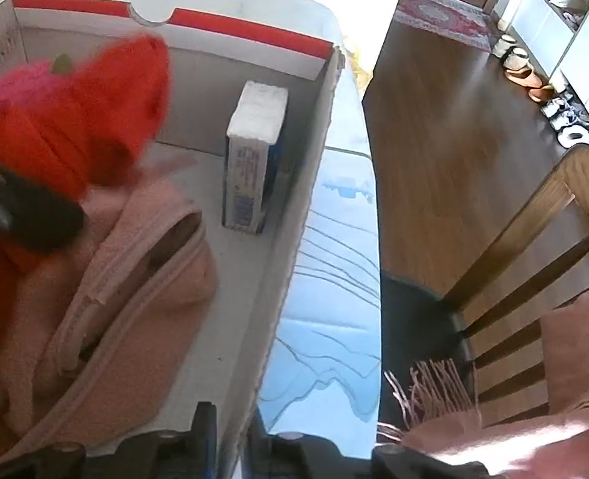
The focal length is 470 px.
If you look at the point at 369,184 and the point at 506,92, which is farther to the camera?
the point at 506,92

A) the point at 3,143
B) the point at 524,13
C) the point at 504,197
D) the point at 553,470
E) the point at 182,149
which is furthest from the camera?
the point at 524,13

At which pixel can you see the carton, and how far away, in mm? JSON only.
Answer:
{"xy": [254, 159], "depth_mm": 239}

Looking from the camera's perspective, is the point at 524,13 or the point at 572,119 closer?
the point at 572,119

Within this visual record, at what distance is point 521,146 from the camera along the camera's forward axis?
187.2 centimetres

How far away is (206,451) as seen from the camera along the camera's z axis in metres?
0.095

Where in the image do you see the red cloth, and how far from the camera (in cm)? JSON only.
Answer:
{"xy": [90, 127], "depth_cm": 14.2}

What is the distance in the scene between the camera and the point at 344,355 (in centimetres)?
26.0

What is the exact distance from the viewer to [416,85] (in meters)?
1.925

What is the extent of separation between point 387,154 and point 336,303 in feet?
4.581

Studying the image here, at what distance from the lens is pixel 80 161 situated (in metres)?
0.139

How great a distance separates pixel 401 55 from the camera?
205.6 cm

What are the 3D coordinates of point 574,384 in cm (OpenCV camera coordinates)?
(31.3, 14.3, 42.8)

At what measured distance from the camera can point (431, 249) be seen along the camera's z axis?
1.380 meters

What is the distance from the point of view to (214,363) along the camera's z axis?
235 mm

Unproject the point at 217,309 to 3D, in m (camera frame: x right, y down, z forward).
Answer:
(-0.042, 0.039, 0.254)

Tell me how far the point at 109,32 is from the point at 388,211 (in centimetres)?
125.0

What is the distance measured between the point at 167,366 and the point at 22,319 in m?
0.077

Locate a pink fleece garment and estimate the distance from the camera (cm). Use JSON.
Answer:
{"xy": [114, 304], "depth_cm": 19.8}

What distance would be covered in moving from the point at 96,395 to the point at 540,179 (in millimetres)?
1970
